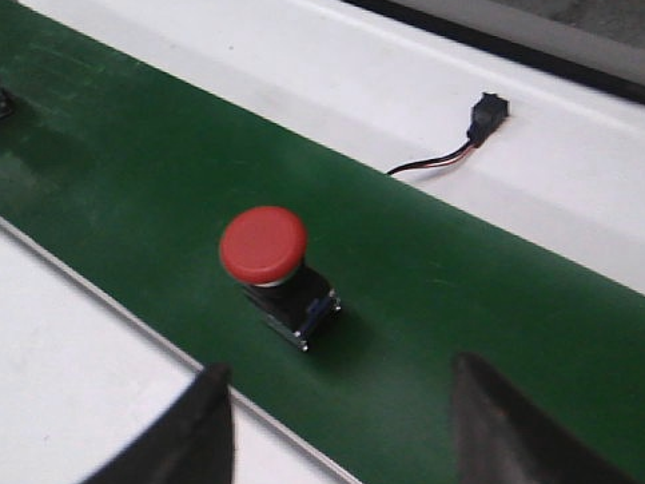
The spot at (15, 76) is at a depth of 0.489 meters.
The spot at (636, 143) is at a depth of 0.435 meters.
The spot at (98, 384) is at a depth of 0.418 meters.
